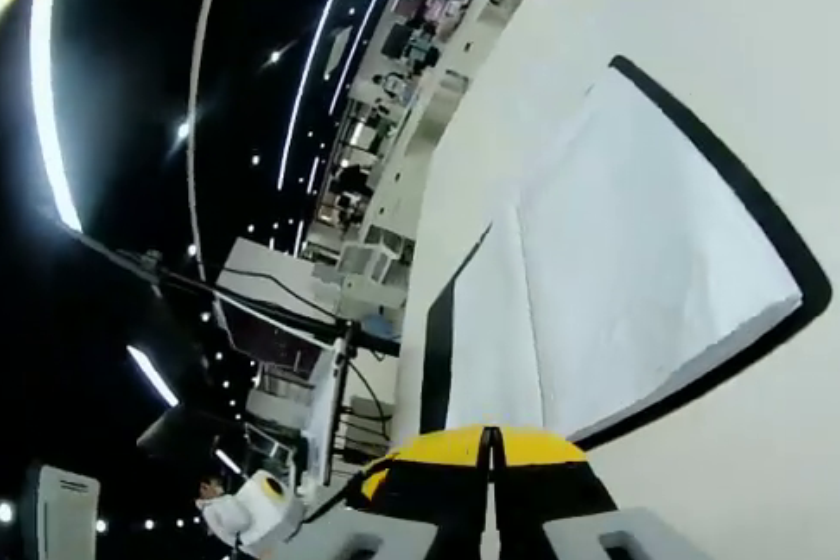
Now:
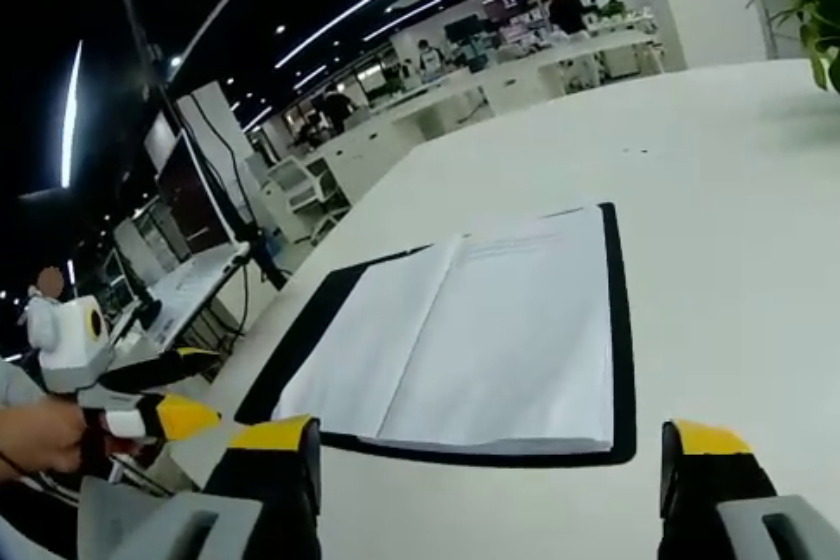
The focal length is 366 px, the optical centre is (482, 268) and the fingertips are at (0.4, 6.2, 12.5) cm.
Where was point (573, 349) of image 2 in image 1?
[688, 214]
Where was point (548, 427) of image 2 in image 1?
[717, 322]
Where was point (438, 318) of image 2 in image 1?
[539, 277]
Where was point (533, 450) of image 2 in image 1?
[718, 358]
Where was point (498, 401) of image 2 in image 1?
[649, 329]
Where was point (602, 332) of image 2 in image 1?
[704, 174]
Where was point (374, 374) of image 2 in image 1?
[512, 371]
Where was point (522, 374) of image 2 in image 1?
[657, 282]
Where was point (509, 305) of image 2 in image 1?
[595, 216]
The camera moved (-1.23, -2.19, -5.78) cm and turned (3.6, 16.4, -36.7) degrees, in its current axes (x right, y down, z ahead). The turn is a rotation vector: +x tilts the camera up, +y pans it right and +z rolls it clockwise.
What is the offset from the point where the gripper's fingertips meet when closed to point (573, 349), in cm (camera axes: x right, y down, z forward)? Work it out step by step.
Match in image 1: (688, 214)
Lens distortion: too large to triangulate
Depth ≈ 27.0 cm
Right of the camera ≈ 7.0 cm
Down from the camera ≈ 6.3 cm
From the fingertips = (right, down, depth) − fingertips = (7.0, 6.3, 27.0) − (0.4, 6.2, 12.5) = (6.6, 0.1, 14.5) cm
Between the fingers? no
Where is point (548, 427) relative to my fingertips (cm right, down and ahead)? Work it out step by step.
Match in image 1: (717, 322)
Lens distortion: too large to triangulate
Depth ≈ 22.3 cm
Right of the camera ≈ 4.4 cm
Down from the camera ≈ 10.6 cm
From the fingertips = (right, down, depth) − fingertips = (4.4, 10.6, 22.3) − (0.4, 6.2, 12.5) = (4.0, 4.4, 9.8) cm
Between the fingers? no
